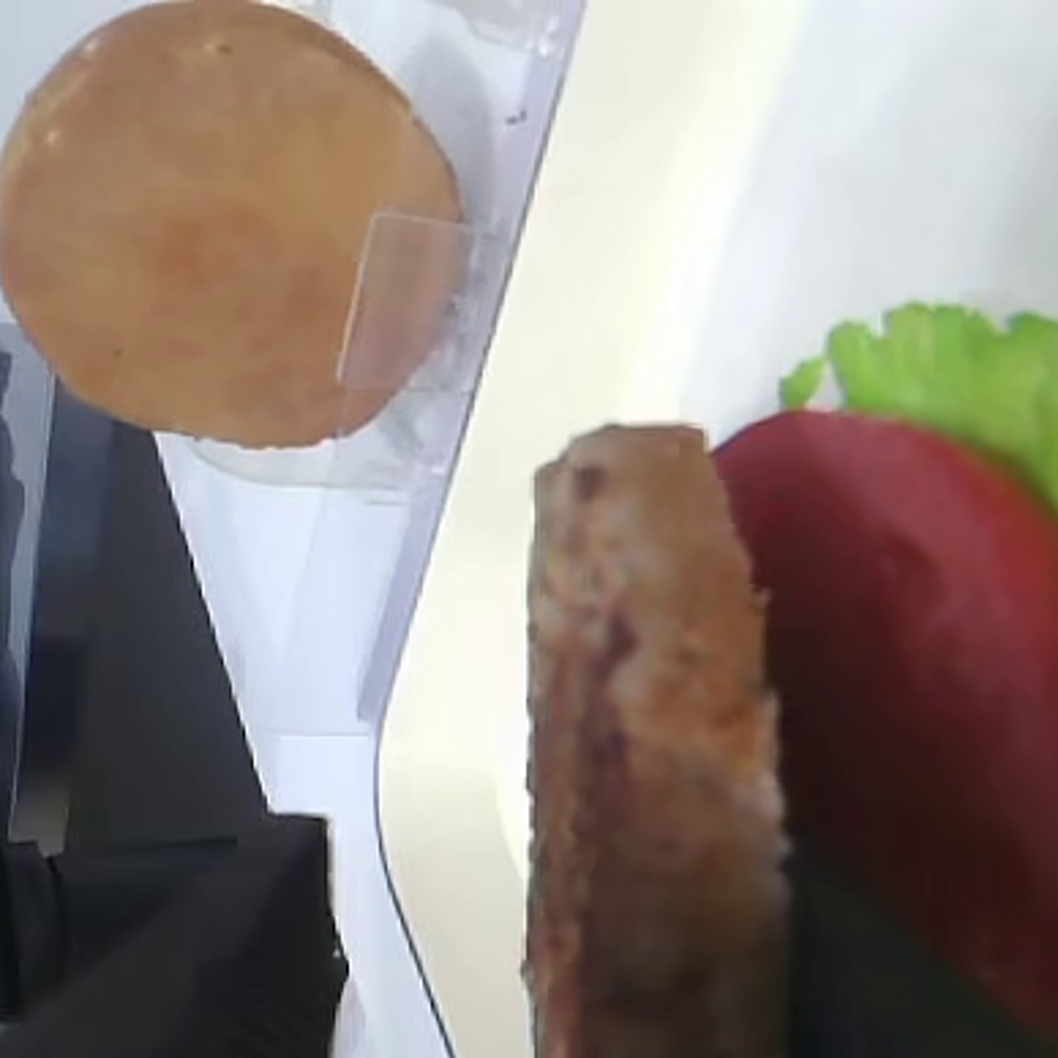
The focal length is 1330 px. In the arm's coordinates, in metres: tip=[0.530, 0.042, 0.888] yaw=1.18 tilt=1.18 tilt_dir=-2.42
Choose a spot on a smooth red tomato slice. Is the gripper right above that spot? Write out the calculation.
Smooth red tomato slice: at (963, 721)
Going straight down, the gripper lands at: (862, 864)
Gap right in the picture ≈ 0.015 m
Gap up in the picture ≈ 0.016 m
Picture right, in the arm's axes = (cos(yaw), sin(yaw)) = (cos(1.18), sin(1.18)) = (0.381, 0.925)
Picture up, in the arm's axes = (-sin(yaw), cos(yaw)) = (-0.925, 0.381)
Move = gap right × picture right + gap up × picture up = 0.015 × (0.381, 0.925) + 0.016 × (-0.925, 0.381) = (-0.009, 0.020) m
New position = tip + move = (0.530, 0.042) + (-0.009, 0.020) = (0.521, 0.062) m
Length of the move = √((-0.009)² + 0.020²) = 0.022 m
Lined up (within 0.02 m)? 0.022 ≥ 0.02, so no
